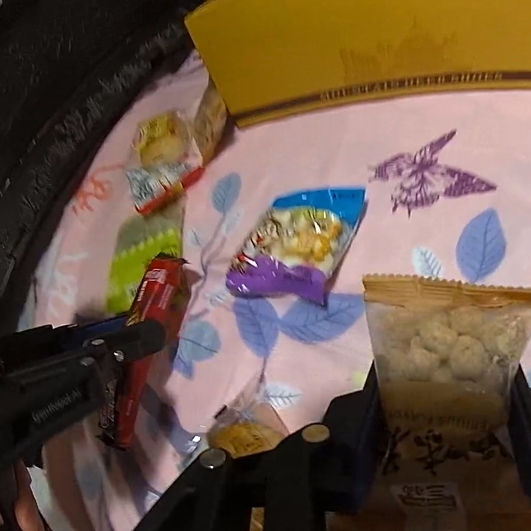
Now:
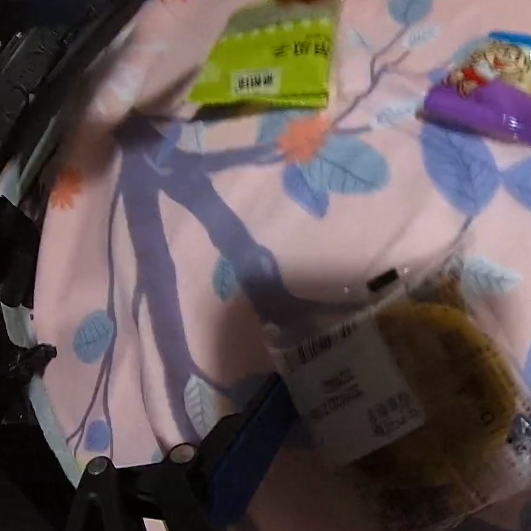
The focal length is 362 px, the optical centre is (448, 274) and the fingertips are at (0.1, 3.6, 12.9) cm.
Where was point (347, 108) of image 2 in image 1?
[193, 298]
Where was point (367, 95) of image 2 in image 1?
[203, 285]
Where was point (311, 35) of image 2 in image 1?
[163, 247]
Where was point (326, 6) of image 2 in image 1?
[174, 210]
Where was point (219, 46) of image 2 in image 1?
[114, 264]
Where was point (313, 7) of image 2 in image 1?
[165, 215]
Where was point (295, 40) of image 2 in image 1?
[154, 253]
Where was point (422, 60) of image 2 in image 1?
[232, 244]
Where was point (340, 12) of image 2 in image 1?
[184, 213]
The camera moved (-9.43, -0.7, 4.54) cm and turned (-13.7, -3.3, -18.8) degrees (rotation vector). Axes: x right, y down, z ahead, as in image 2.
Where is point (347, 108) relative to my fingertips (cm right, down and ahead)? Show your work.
In image 1: (193, 298)
Lens distortion: too large to triangulate
Estimated depth ≈ 14.2 cm
Right of the camera ≈ -4.4 cm
Down from the camera ≈ -7.2 cm
From the fingertips = (right, down, depth) - fingertips = (-4.4, -7.2, 14.2) - (0.1, 3.6, 12.9) = (-4.5, -10.8, 1.3) cm
Between the fingers? no
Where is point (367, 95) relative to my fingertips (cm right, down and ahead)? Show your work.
In image 1: (203, 285)
Lens distortion: too large to triangulate
Estimated depth ≈ 14.4 cm
Right of the camera ≈ -3.6 cm
Down from the camera ≈ -7.9 cm
From the fingertips = (right, down, depth) - fingertips = (-3.6, -7.9, 14.4) - (0.1, 3.6, 12.9) = (-3.7, -11.5, 1.5) cm
Between the fingers? no
